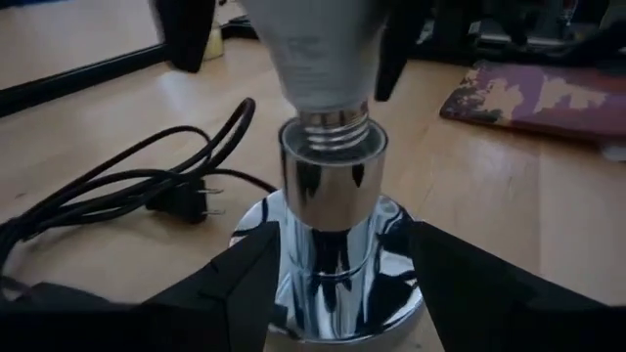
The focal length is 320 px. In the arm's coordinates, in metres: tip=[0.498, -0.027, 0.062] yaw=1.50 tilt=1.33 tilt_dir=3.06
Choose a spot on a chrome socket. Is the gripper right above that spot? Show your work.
Chrome socket: pixel (332, 185)
Spot straight below the gripper: (334, 316)
Error right in the image ≈ -0.005 m
Error up in the image ≈ 0.007 m
Image right, in the arm's axes = (cos(yaw), sin(yaw)) = (cos(1.50), sin(1.50)) = (0.071, 0.997)
Image up, in the arm's axes = (-sin(yaw), cos(yaw)) = (-0.997, 0.071)
Move = error right × image right + error up × image up = -0.005 × (0.071, 0.997) + 0.007 × (-0.997, 0.071) = (-0.007, -0.004) m
New position = tip + move = (0.498, -0.027) + (-0.007, -0.004) = (0.491, -0.031) m
Distance to move = √((-0.007)² + (-0.004)²) = 0.008 m
Lined up (within 0.02 m)? 0.008 < 0.02, so yes
